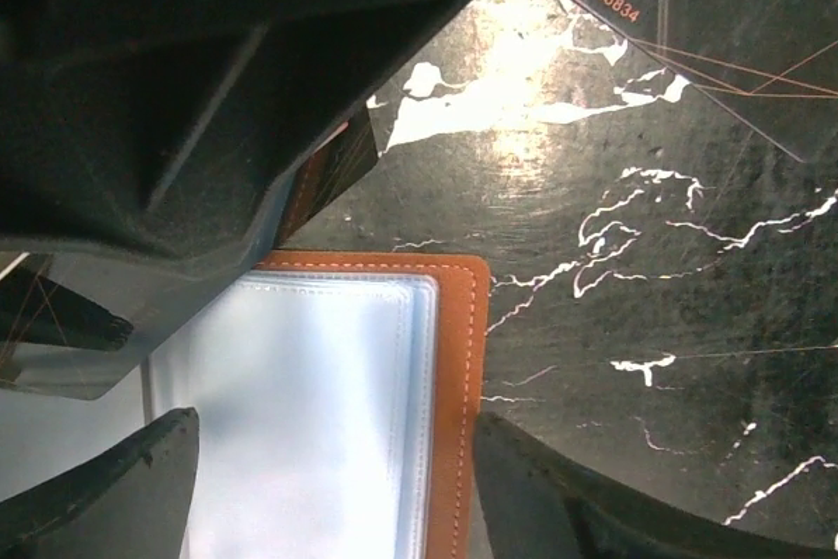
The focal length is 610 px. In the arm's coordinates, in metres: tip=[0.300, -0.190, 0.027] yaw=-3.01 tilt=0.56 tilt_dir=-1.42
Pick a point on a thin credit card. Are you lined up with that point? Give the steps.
Thin credit card: pixel (785, 49)
Going straight down, the gripper lands at: (334, 386)
Error right in the picture ~ 0.103 m
Error up in the picture ~ 0.081 m
Picture right, in the arm's axes = (cos(yaw), sin(yaw)) = (cos(-3.01), sin(-3.01)) = (-0.991, -0.131)
Picture up, in the arm's axes = (-sin(yaw), cos(yaw)) = (0.131, -0.991)
Move = error right * picture right + error up * picture up = 0.103 * (-0.991, -0.131) + 0.081 * (0.131, -0.991) = (-0.091, -0.094) m
Goal = tip + move = (0.300, -0.190) + (-0.091, -0.094) = (0.209, -0.284) m
Length of the move = sqrt((-0.091)**2 + (-0.094)**2) = 0.131 m
Lined up (within 0.02 m)? 0.131 >= 0.02, so no
